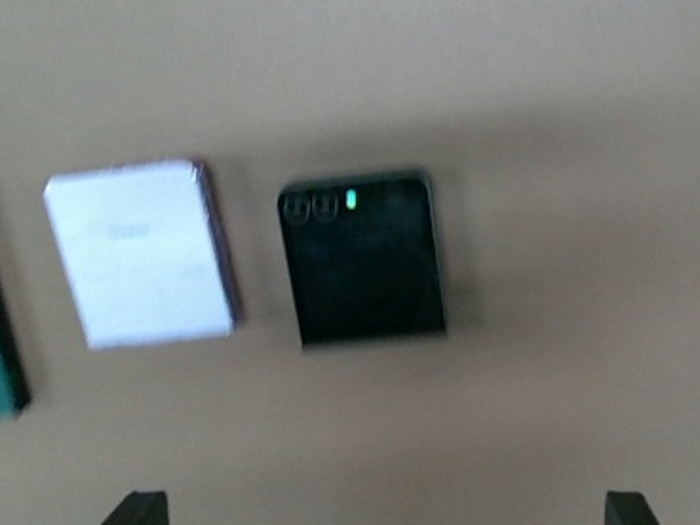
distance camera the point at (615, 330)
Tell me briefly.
36 centimetres, roughly.
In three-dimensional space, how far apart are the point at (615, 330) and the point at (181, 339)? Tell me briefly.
My estimate is 22 centimetres.
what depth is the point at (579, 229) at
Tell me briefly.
Its depth is about 34 centimetres.
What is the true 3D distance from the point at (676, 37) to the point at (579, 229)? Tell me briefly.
I get 10 centimetres.
